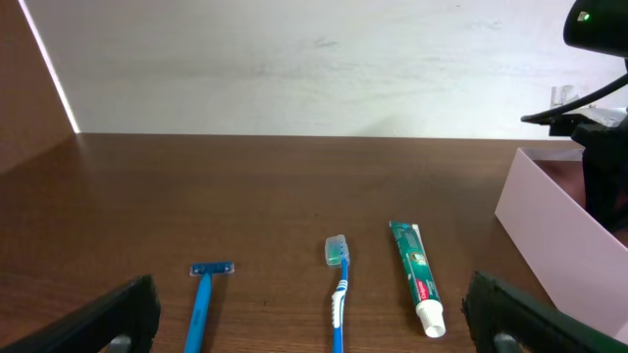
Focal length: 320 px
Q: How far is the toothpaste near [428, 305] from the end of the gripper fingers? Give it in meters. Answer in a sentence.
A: From the end effector fingertips to the toothpaste near [428, 305] it is 0.209 m.
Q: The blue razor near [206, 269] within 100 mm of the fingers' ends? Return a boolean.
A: False
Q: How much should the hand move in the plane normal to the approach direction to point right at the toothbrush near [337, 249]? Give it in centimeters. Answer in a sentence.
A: Aligning the claw with the toothbrush near [337, 249] in gripper coordinates takes 2.3 cm right and 14.7 cm down.
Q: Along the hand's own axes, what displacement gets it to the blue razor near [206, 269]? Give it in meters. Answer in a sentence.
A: In the gripper's frame, the offset from the fingertips to the blue razor near [206, 269] is 0.111 m left, 0.156 m down and 0.180 m forward.
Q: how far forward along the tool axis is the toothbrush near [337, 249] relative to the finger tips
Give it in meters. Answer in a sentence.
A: For the fingertips to be even with the toothbrush near [337, 249], the arm must advance 0.202 m.
